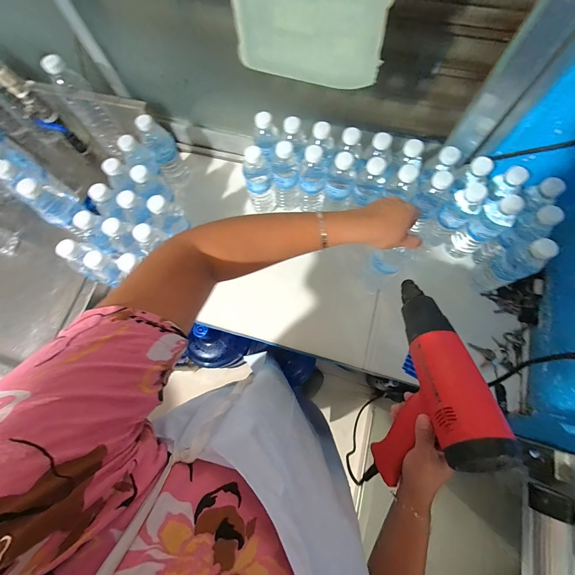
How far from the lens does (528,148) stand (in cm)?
44.2

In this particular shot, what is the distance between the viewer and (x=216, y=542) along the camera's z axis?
174mm

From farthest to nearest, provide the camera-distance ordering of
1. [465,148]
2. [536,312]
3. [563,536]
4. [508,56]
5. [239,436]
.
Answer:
[536,312] > [465,148] > [508,56] > [563,536] > [239,436]

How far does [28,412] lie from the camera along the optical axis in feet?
0.461

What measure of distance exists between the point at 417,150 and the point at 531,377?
47.6 cm

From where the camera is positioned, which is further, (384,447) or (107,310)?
(384,447)

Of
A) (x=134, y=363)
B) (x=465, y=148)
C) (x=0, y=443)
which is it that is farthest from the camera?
(x=465, y=148)

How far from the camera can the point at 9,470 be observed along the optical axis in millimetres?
125

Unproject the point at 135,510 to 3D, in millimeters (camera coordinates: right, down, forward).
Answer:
(-94, 138, 164)

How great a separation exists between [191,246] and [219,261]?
0.034m

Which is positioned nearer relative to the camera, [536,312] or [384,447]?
[384,447]

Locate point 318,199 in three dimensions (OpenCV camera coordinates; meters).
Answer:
(0.069, -0.198, 0.601)

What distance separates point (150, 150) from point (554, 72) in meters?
0.684

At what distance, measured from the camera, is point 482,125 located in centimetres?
45.2

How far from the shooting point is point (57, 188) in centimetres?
57.3

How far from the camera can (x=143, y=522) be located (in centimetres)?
16.2

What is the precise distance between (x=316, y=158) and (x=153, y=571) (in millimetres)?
540

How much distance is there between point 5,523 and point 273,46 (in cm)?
59.9

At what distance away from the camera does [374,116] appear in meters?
0.539

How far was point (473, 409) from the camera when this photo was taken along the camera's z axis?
0.945 ft

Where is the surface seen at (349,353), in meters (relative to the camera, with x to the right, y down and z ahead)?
(0.128, 0.138, 0.552)

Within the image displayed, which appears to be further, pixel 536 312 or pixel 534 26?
pixel 536 312

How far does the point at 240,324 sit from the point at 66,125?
0.606 metres
